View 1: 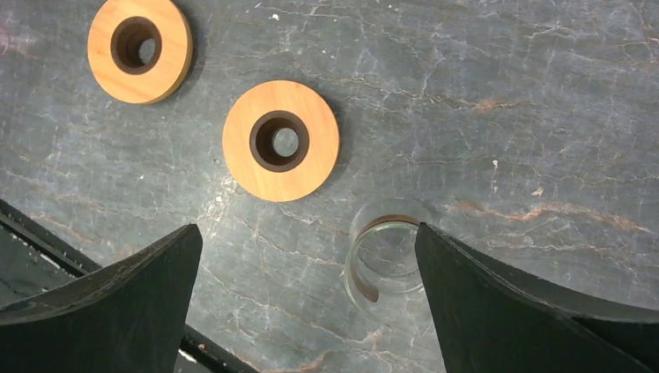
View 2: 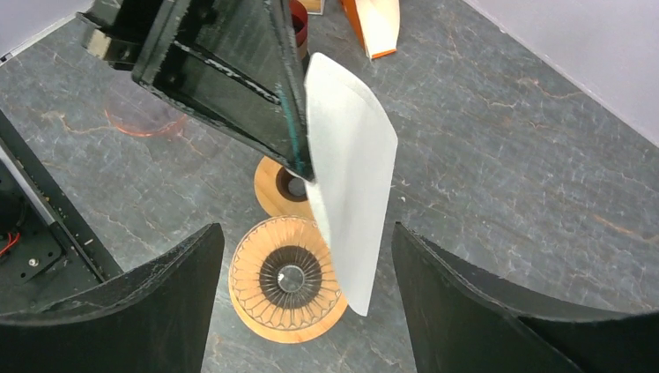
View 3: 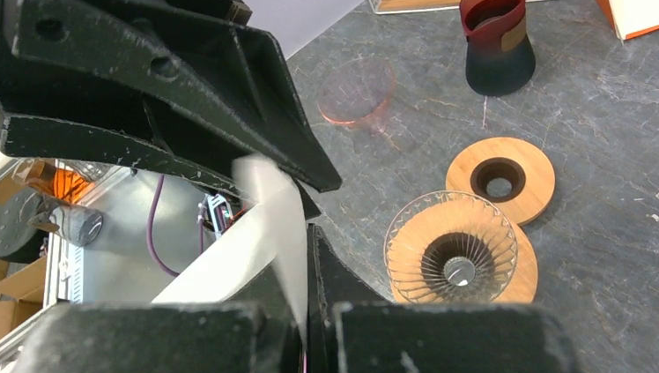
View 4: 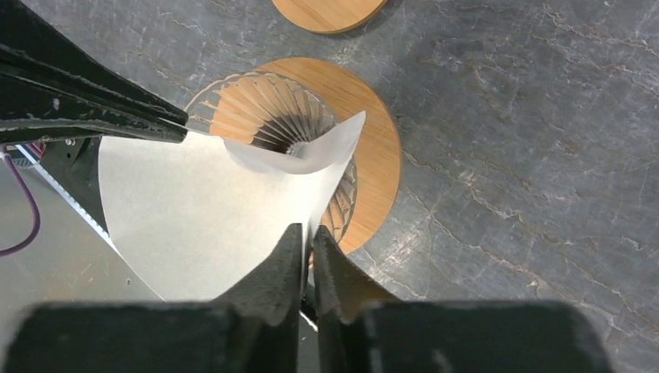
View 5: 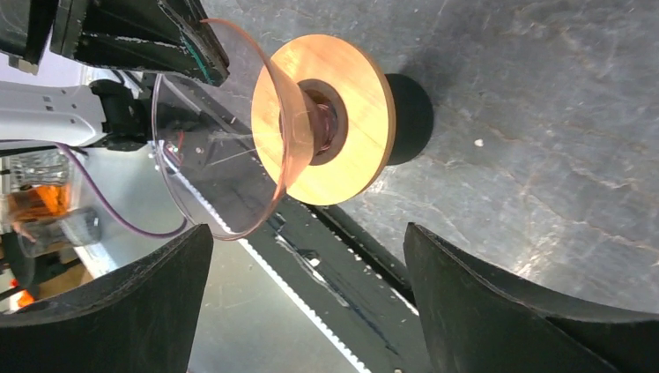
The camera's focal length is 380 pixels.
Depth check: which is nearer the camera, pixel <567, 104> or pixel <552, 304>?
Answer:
Depth-wise, of pixel <567, 104> and pixel <552, 304>, the nearer is pixel <552, 304>.
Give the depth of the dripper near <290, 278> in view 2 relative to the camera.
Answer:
The dripper near <290, 278> in view 2 is at a depth of 377mm.
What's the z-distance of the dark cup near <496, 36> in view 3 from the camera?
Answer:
From where the picture was taken, the dark cup near <496, 36> in view 3 is about 458mm away.
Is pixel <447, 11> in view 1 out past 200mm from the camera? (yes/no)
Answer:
Yes.
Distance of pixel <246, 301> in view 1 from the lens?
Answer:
The camera is separated from pixel <246, 301> in view 1 by 421mm.
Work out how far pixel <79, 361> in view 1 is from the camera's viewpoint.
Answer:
The camera is separated from pixel <79, 361> in view 1 by 70mm.
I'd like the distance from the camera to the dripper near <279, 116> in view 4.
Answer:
Along the camera's viewing axis, the dripper near <279, 116> in view 4 is 219mm out.
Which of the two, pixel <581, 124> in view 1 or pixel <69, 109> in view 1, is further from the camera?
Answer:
Between pixel <581, 124> in view 1 and pixel <69, 109> in view 1, the one lying at greater depth is pixel <69, 109> in view 1.
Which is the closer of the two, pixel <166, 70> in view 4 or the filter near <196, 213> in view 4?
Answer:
Between the filter near <196, 213> in view 4 and pixel <166, 70> in view 4, the nearer to the camera turns out to be the filter near <196, 213> in view 4.
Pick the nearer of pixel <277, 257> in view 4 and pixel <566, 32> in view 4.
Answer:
Comparing pixel <277, 257> in view 4 with pixel <566, 32> in view 4, the nearer to the camera is pixel <277, 257> in view 4.
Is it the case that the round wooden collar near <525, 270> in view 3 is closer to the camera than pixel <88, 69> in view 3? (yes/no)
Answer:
No.
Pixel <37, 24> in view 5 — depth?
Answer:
The camera depth at pixel <37, 24> in view 5 is 153mm.
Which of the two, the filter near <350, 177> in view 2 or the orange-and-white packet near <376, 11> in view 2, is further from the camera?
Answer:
Between the filter near <350, 177> in view 2 and the orange-and-white packet near <376, 11> in view 2, the one lying at greater depth is the orange-and-white packet.
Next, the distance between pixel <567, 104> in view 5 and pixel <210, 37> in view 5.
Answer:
The distance separating pixel <567, 104> in view 5 and pixel <210, 37> in view 5 is roughly 274mm.
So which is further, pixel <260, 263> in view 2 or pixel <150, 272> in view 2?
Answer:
Depth comparison of pixel <260, 263> in view 2 and pixel <150, 272> in view 2: the farther is pixel <260, 263> in view 2.
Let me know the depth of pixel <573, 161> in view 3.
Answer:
Pixel <573, 161> in view 3 is at a depth of 463mm.
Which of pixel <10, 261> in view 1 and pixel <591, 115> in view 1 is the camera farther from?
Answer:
Comparing pixel <10, 261> in view 1 with pixel <591, 115> in view 1, the object at greater depth is pixel <10, 261> in view 1.
